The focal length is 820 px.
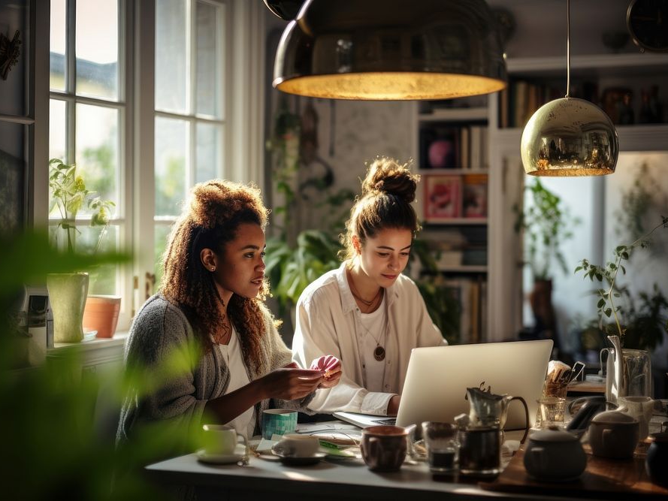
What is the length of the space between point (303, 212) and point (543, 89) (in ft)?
5.21

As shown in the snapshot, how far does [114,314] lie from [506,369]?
5.98 feet

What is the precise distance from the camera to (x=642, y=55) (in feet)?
14.3

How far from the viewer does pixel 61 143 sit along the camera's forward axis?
320 centimetres

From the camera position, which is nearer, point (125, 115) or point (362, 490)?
point (362, 490)

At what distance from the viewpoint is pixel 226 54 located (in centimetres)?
436

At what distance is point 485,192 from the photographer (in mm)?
4712

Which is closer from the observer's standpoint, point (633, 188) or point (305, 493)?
point (305, 493)

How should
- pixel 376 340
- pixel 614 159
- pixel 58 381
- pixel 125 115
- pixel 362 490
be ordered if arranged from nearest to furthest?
pixel 58 381, pixel 362 490, pixel 614 159, pixel 376 340, pixel 125 115

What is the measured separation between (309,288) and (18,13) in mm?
1346

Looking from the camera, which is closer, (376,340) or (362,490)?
(362,490)

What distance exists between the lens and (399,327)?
2.87 meters

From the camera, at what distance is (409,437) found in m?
1.81

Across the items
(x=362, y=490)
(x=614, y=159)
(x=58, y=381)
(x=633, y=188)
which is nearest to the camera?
(x=58, y=381)

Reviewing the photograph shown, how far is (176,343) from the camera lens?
84.2 inches

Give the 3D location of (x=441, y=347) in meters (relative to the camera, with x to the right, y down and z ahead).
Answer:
(0.26, 0.23, 1.96)

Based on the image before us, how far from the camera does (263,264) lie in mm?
2391

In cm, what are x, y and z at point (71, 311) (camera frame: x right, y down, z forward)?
(-96, 22, 301)

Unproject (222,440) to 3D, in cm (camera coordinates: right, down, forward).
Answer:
(-24, 41, 177)

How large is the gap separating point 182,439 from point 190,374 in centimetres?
144

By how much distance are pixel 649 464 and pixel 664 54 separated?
10.6 ft

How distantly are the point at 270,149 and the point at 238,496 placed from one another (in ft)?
10.4

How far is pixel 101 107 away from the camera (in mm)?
3443
